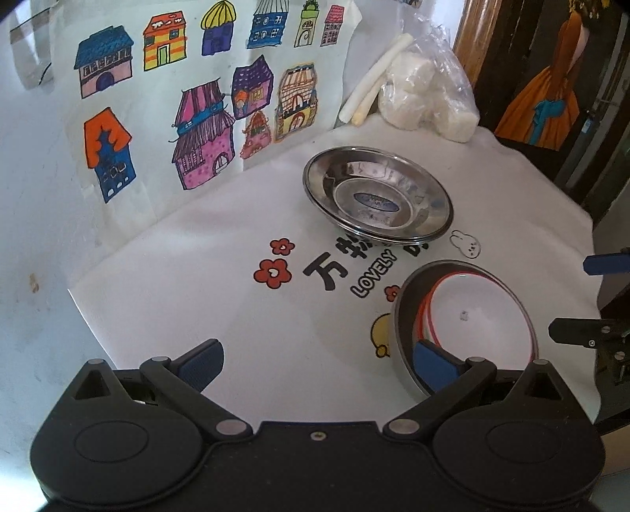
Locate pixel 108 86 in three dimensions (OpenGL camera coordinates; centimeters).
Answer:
(-15.8, 14.0, -14.6)

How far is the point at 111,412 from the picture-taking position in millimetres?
54

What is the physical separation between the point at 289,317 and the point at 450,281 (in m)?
0.125

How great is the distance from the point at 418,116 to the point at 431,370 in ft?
1.617

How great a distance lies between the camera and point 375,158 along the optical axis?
1.137 ft

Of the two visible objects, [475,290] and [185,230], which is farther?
[185,230]

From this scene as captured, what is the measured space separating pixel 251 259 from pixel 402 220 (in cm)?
16.3

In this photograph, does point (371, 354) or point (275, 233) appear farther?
point (275, 233)

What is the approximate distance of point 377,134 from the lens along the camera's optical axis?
448 mm

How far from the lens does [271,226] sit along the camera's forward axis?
0.287 meters

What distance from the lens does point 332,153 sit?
0.330m

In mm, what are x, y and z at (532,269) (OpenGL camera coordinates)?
(279, 3, -307)

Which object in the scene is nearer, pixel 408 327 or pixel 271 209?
pixel 408 327

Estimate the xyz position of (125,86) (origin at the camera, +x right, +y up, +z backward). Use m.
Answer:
(-0.150, 0.144, -0.158)

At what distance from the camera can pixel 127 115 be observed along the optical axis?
17.7 centimetres

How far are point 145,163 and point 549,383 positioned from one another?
310mm

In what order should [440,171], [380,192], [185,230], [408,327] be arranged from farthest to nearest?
[440,171]
[380,192]
[185,230]
[408,327]

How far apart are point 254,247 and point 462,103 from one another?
44.6cm

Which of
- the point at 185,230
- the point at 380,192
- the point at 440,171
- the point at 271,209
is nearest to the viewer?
the point at 185,230

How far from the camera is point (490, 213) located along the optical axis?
0.362m

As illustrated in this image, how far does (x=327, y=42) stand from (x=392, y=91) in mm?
171

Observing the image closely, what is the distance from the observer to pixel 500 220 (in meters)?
0.358

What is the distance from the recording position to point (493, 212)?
0.367 m
